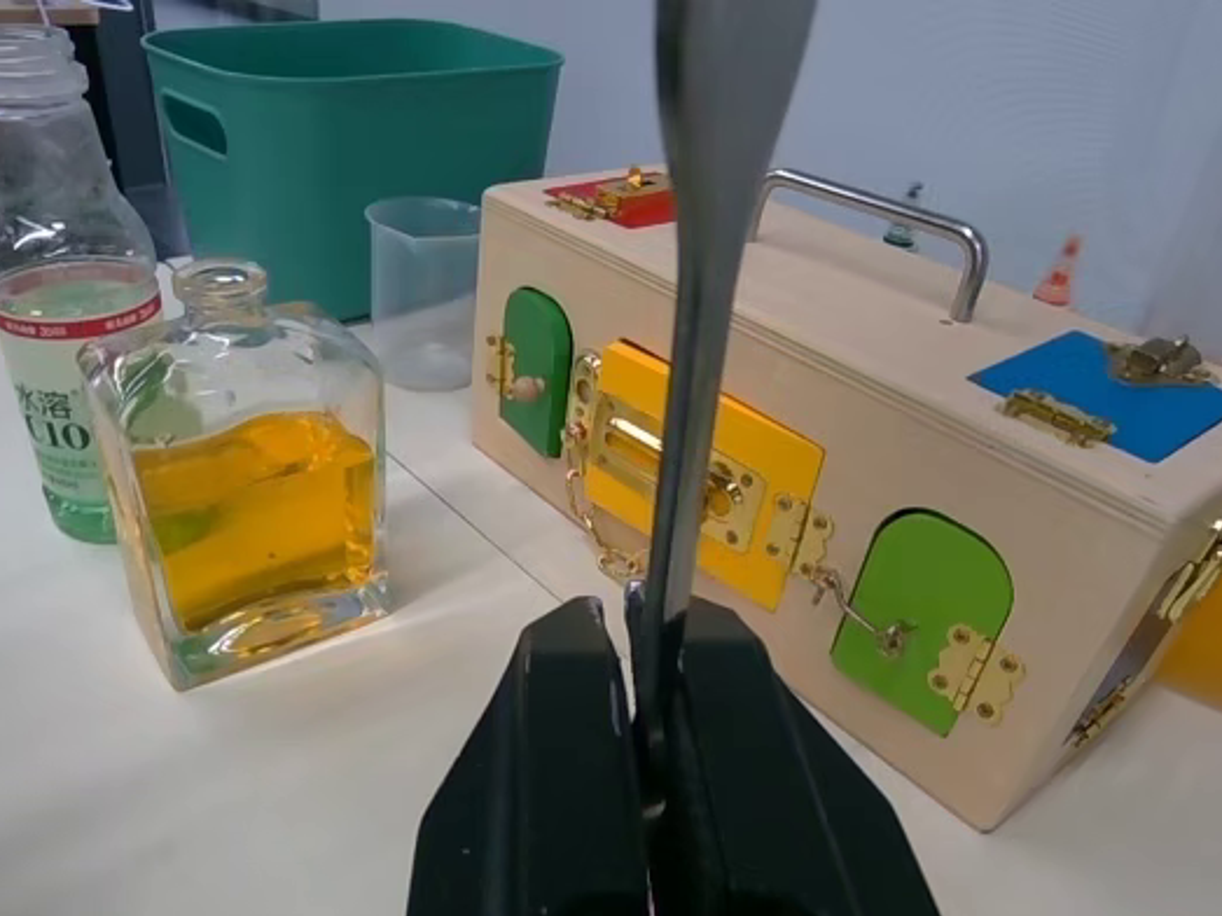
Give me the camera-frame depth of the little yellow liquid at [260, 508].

30.9 centimeters, roughly.

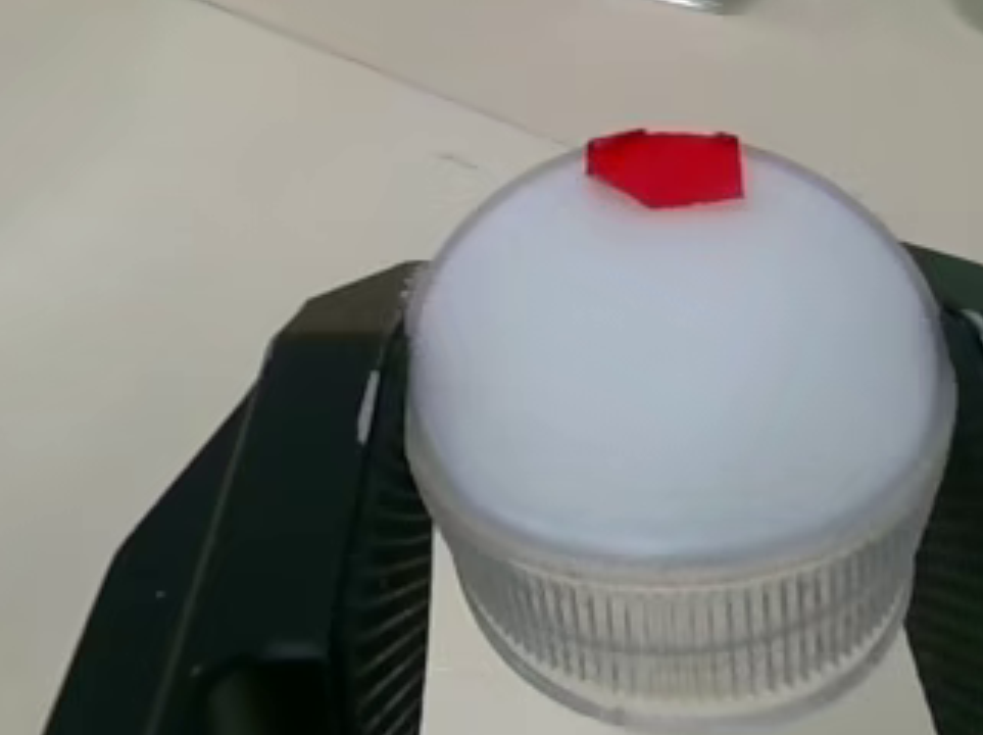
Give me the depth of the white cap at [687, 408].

7.0 centimeters, roughly.

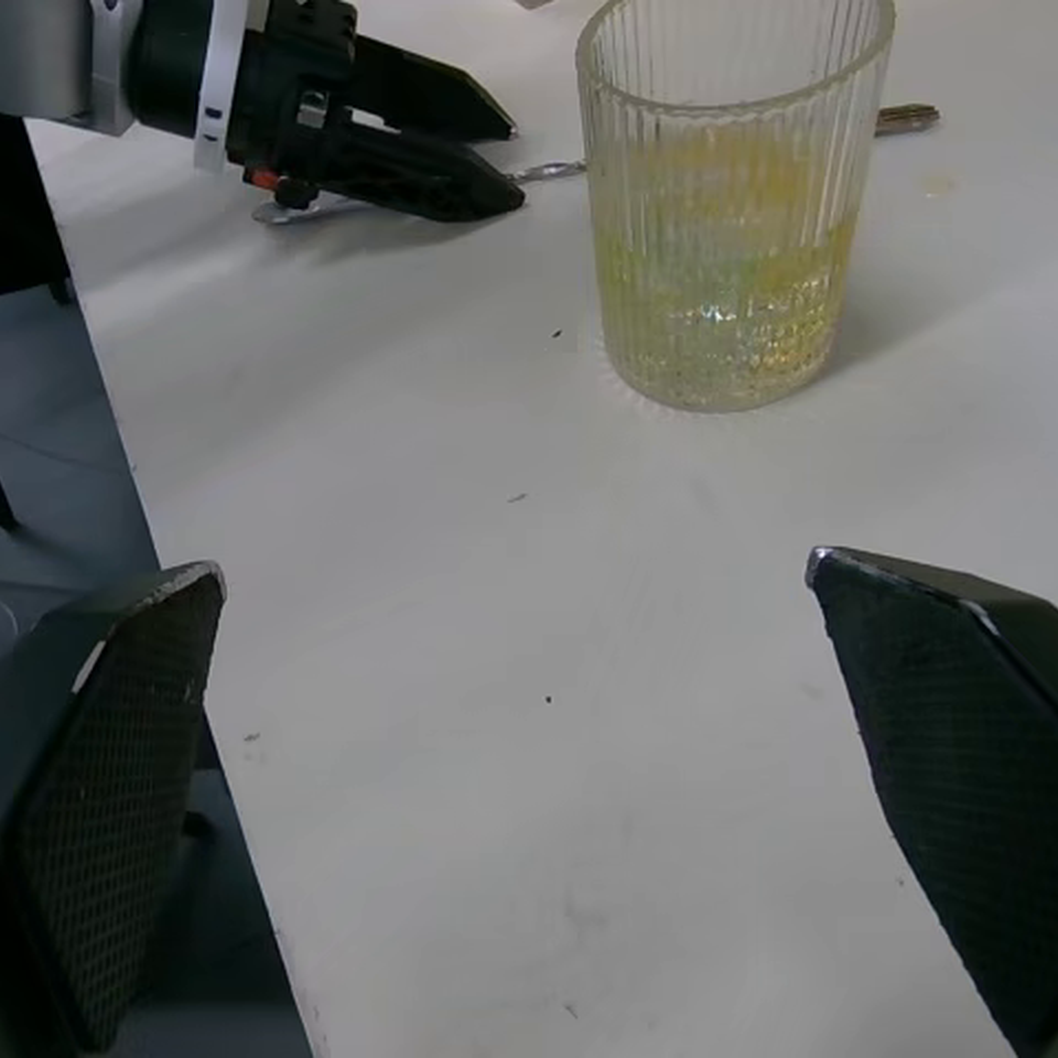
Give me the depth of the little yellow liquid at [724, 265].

20.8 centimeters, roughly.

